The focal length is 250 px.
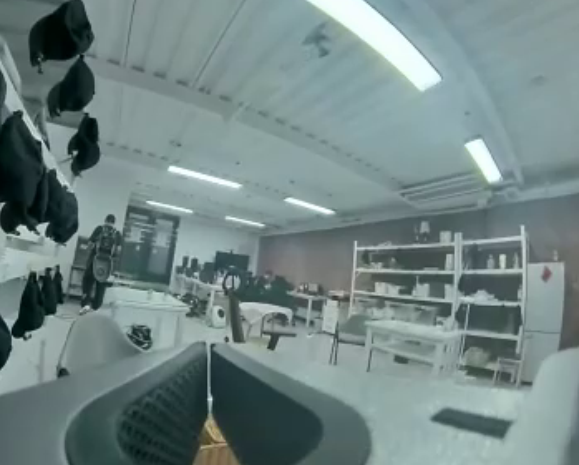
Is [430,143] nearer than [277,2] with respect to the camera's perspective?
No

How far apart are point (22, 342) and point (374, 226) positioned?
508.6 centimetres

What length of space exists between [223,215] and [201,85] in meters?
2.682

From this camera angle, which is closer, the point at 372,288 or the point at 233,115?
the point at 233,115

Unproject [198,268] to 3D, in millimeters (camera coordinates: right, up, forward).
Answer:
(-1628, -673, 4338)

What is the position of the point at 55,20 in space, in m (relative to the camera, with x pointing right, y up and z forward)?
(-0.503, 0.524, 0.302)

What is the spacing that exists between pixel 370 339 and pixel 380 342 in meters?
0.172

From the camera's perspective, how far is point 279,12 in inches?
56.53

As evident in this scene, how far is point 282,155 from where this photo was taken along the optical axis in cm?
349.5

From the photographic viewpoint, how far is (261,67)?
1.955 metres

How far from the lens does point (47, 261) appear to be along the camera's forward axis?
31.63 inches

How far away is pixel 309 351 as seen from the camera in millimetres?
3719

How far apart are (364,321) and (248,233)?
2.704 meters

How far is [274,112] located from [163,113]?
1.289 m

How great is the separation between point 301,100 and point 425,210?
307.4cm

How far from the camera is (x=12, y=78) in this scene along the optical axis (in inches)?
14.67

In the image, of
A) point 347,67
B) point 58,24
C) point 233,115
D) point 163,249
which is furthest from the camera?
point 163,249

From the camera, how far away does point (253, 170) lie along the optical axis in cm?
403.3

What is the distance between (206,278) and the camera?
4.368 metres

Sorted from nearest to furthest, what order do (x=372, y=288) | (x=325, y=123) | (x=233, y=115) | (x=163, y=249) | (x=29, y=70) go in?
(x=29, y=70) < (x=233, y=115) < (x=325, y=123) < (x=163, y=249) < (x=372, y=288)

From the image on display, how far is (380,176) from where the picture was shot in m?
3.985

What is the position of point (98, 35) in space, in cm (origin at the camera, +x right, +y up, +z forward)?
(-142.4, 167.2, 130.4)

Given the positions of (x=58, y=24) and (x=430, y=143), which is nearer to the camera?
(x=58, y=24)
